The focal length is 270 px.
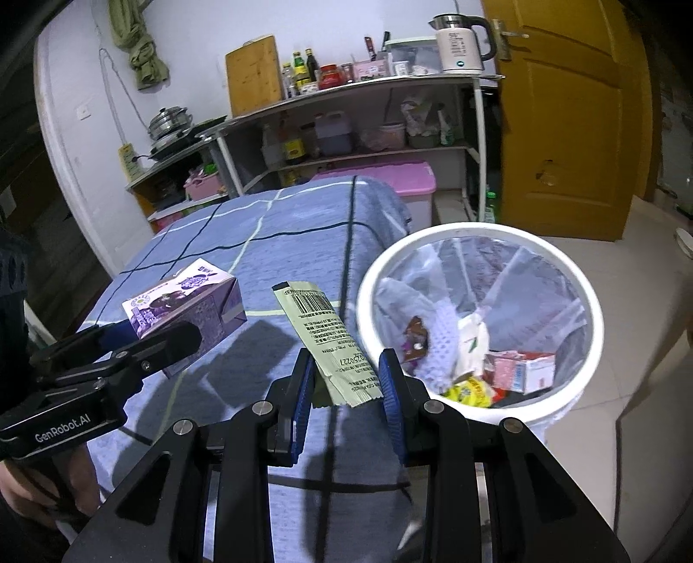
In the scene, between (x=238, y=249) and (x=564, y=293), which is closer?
(x=564, y=293)

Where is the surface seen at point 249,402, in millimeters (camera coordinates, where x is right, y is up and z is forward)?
(-75, -87, 188)

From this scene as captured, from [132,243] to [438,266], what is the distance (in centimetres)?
160.8

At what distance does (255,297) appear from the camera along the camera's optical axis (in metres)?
0.28

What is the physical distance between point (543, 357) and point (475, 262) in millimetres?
153

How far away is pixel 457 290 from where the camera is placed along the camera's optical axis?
0.35 m

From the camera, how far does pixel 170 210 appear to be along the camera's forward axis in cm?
119.5

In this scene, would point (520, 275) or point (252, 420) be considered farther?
point (520, 275)

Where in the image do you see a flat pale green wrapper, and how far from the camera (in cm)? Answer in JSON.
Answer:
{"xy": [329, 342], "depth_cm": 12.1}

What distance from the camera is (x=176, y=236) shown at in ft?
1.73

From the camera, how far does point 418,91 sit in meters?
0.82

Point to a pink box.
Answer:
(390, 182)

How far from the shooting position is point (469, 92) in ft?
2.87

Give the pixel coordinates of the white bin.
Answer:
(585, 295)

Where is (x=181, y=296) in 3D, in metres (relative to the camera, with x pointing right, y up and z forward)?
(-0.097, -0.003, 0.138)

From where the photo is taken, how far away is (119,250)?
1.09 m

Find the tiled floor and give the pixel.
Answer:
[641, 329]

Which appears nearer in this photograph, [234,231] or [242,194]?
[234,231]

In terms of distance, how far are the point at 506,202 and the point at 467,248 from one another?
91.3 cm

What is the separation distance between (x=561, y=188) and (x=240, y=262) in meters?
1.27

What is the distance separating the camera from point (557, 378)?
7.83 inches
